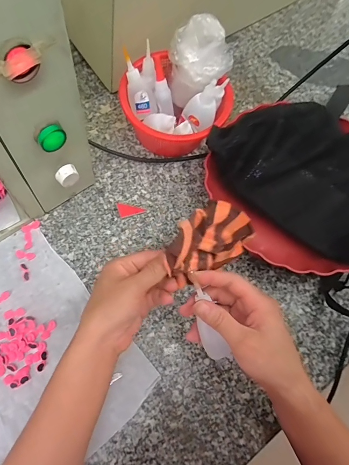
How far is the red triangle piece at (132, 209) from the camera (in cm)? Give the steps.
Endpoints: (116, 205), (144, 211)
True size ~ 4.1 cm
Size in the image = sqrt((144 - 116)**2 + (211 - 205)**2) = 29 px
Focal length ~ 300 px
Depth = focal length * true size / size in the image = 300 * 4.1 / 29 = 42.4 cm
